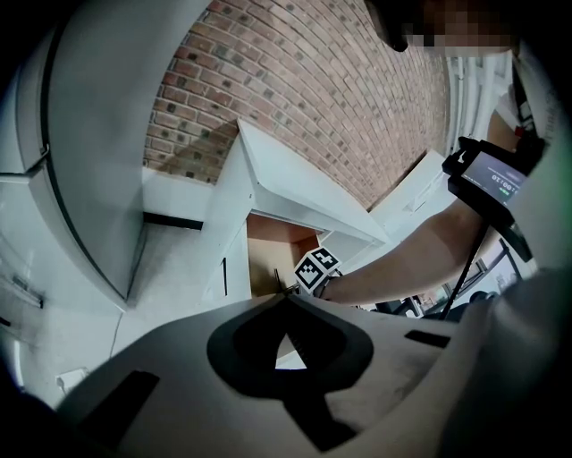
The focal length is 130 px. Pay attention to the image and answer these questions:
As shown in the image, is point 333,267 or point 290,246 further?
point 290,246

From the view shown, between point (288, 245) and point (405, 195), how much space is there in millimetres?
1730

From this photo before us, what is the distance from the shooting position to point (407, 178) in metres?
1.286

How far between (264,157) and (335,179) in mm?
992

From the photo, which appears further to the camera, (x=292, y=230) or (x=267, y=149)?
(x=292, y=230)

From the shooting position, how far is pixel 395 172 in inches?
49.78

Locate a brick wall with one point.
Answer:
[313,99]

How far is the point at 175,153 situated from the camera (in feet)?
1.686

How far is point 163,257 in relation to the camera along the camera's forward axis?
2.101ft

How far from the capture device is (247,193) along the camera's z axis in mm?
270

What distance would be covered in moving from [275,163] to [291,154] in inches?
15.63

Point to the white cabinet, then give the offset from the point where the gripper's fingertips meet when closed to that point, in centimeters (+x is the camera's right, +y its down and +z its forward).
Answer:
(269, 180), offset (-2.9, -12.0, 6.4)

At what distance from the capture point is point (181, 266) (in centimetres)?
69.2

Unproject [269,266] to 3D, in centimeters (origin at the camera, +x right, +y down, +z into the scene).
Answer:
(-4.9, 11.5, 41.9)

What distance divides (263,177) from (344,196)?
666 mm

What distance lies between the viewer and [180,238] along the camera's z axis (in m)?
0.765

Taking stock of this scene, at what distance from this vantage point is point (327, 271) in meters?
0.250

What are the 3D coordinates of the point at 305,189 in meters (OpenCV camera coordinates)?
(0.038, -0.077, 0.248)

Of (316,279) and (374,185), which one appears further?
(374,185)
